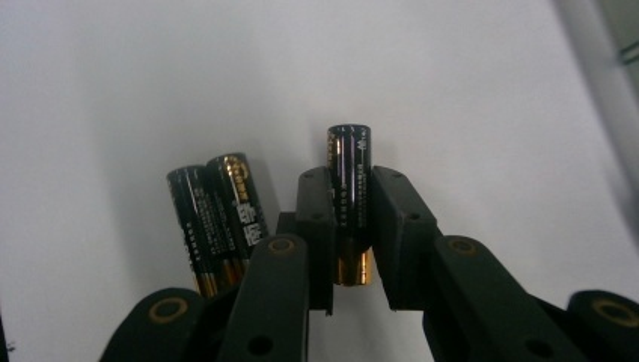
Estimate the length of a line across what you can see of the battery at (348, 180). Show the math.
Real size ≈ 4.5 cm
Edge pixels: (348, 124), (350, 285)
Size in pixels = √((350 - 348)² + (285 - 124)²) = 161 px
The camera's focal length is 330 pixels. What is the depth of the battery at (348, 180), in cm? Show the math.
Depth = focal length × real size / size in pixels = 330 × 4.5 / 161 = 9.2 cm
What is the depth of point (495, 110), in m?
0.120
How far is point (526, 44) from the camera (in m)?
0.122
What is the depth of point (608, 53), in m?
0.120
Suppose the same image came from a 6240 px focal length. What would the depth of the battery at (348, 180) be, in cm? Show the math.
Depth = focal length × real size / size in pixels = 6240 × 4.5 / 161 = 174.4 cm
